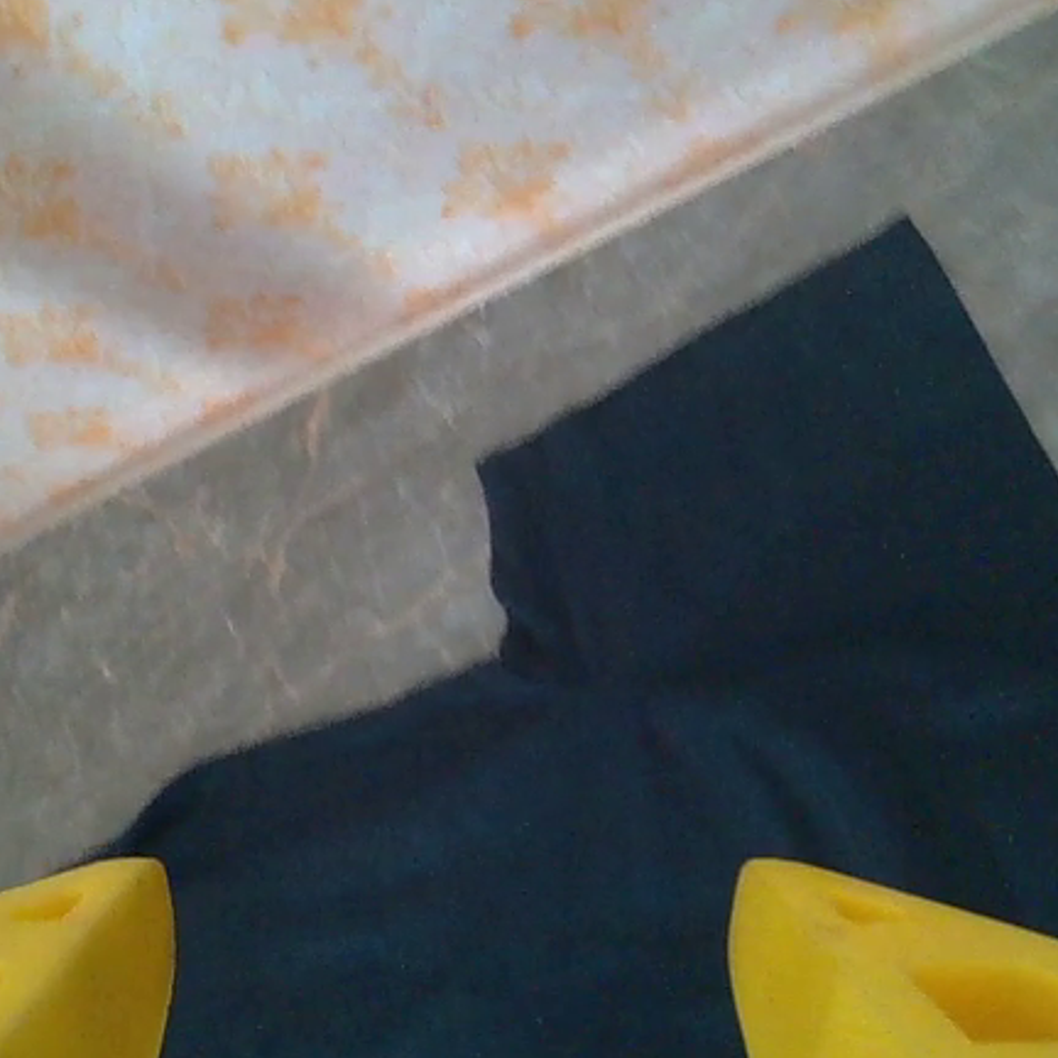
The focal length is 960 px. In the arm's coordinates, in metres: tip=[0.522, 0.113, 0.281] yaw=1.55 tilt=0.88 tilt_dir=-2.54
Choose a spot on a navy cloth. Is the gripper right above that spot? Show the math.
Navy cloth: at (824, 628)
Spot straight below the gripper: (921, 806)
Offset right in the picture: about -0.024 m
Offset up in the picture: about 0.057 m
Picture right, in the arm's axes = (cos(yaw), sin(yaw)) = (cos(1.55), sin(1.55)) = (0.021, 1.000)
Picture up, in the arm's axes = (-sin(yaw), cos(yaw)) = (-1.000, 0.021)
Move = offset right * picture right + offset up * picture up = -0.024 * (0.021, 1.000) + 0.057 * (-1.000, 0.021) = (-0.058, -0.023) m
Target = tip + move = (0.522, 0.113) + (-0.058, -0.023) = (0.464, 0.090) m
Distance to move = sqrt((-0.058)^2 + (-0.023)^2) = 0.062 m
Lined up (within 0.02 m)? 0.062 >= 0.02, so no
